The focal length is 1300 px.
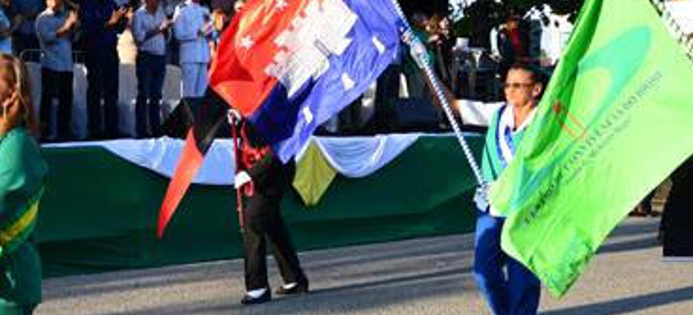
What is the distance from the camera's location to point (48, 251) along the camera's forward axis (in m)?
12.1

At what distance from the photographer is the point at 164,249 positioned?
13.3m

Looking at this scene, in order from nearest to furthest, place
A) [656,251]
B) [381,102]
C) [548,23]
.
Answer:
1. [656,251]
2. [381,102]
3. [548,23]

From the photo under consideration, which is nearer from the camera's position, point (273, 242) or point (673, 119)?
point (673, 119)

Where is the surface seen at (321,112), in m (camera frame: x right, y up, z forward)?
(-0.18, 0.32, 9.38)

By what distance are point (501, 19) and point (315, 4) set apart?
68.9ft

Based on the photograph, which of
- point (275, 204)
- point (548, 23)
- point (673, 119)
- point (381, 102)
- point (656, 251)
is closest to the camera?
point (673, 119)

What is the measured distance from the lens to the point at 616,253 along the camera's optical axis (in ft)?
45.5

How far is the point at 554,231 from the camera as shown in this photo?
20.7ft

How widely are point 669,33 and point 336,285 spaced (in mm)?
5658

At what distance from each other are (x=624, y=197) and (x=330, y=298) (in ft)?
14.9

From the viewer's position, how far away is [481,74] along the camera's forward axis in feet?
74.5

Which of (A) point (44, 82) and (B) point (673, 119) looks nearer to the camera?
(B) point (673, 119)

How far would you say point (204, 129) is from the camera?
11.8 meters

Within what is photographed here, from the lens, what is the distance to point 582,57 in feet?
21.3

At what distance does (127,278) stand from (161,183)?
4.81 feet

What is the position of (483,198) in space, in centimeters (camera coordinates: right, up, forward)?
(78, -24, 760)

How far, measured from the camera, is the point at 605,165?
6292 mm

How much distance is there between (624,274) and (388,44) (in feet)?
13.3

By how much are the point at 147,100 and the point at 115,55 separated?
2.60 feet

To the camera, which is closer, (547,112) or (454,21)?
(547,112)

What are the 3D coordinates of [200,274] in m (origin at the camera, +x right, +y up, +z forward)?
(-1.39, -1.11, 12.34)

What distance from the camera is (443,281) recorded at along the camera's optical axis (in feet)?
38.1
